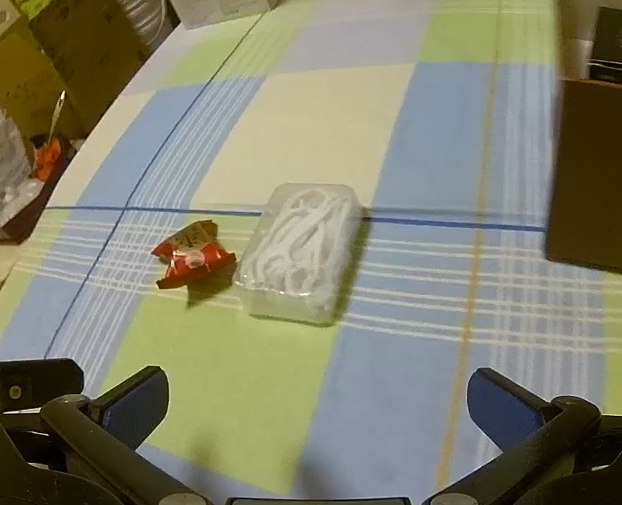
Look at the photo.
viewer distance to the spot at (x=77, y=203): 16.4 in
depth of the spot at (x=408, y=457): 7.9 in
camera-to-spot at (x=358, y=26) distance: 17.5 in
